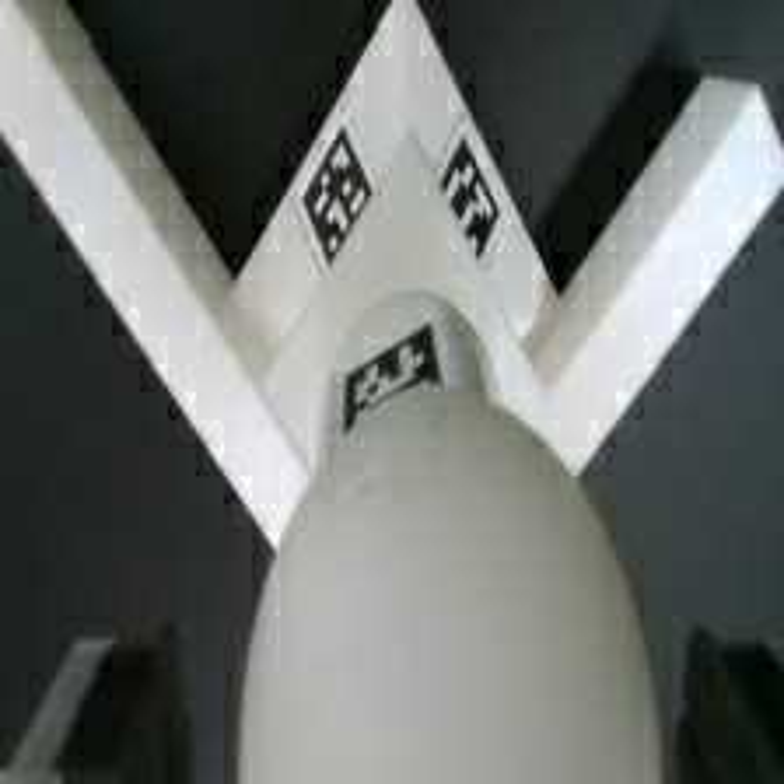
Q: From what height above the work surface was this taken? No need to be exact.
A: 20 cm
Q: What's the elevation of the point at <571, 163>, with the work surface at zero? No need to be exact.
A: 0 cm
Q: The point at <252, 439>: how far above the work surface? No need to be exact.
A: 3 cm
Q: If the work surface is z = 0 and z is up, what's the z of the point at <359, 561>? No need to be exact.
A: 14 cm
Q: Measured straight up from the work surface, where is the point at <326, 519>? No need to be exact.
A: 14 cm
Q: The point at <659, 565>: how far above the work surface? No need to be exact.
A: 0 cm
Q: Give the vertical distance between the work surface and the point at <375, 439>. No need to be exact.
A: 13 cm
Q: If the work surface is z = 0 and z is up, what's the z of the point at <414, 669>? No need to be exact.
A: 15 cm
